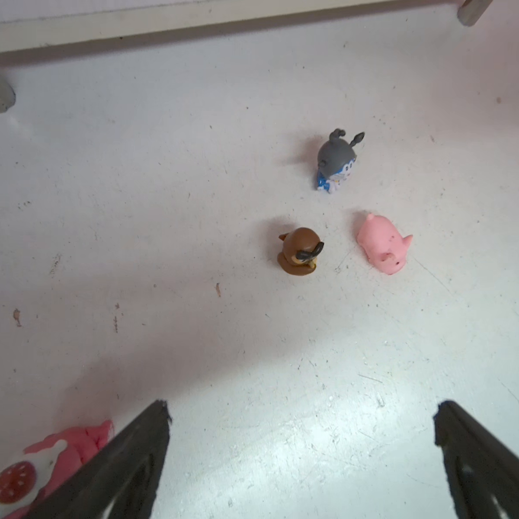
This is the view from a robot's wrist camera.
Prompt: To end up at the brown figurine located at (301, 242), should the pink pig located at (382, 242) be nudged left or right?
[a] left [b] right
Response: a

Prompt: If we want the gripper closer to the grey-capped figurine located at (336, 155), do we nudge it right or left?
[a] left [b] right
Response: b

Prompt: In the image, does the pink pig appear up or down from the grey-capped figurine located at (336, 155)?
[a] down [b] up
Response: a

Prompt: If the gripper travels 5.9 cm the way it's pointing, do its fingertips pass the point level with the pink pig?
[a] No [b] Yes
Response: a

Prompt: Say the robot moves its gripper 8.5 cm forward in the direction it's pointing. Would the fingertips end up past where they'd be level with the brown figurine located at (301, 242)?
[a] No [b] Yes
Response: a

